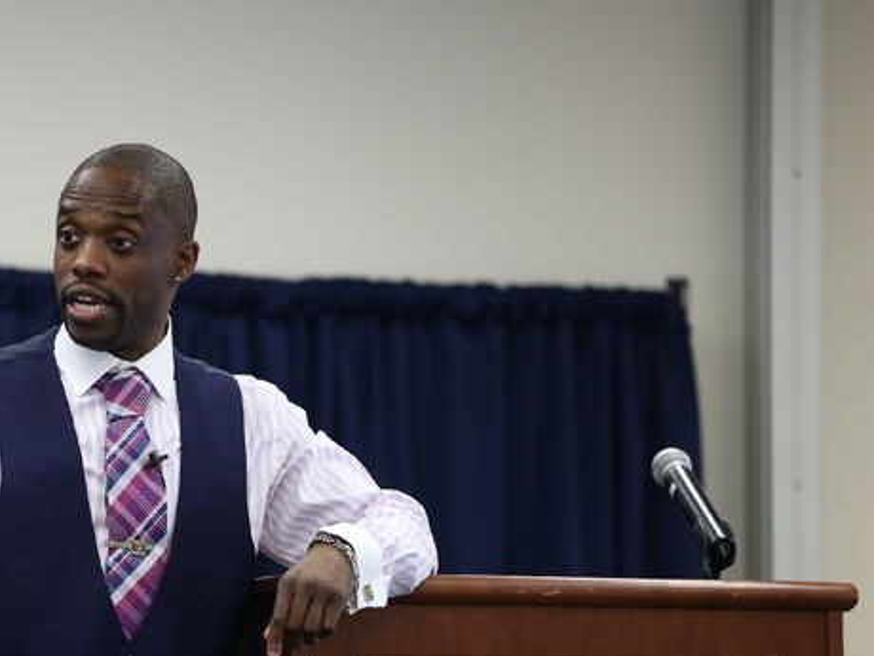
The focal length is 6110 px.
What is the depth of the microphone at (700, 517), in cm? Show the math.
Edges: (660, 449), (728, 569)
Actual size parallel to the image plane ≈ 15.5 cm
Size in pixels = √((728 - 660)² + (569 - 449)²) = 138 px
Depth = focal length × actual size / size in pixels = 6110 × 15.5 / 138 = 686.3 cm
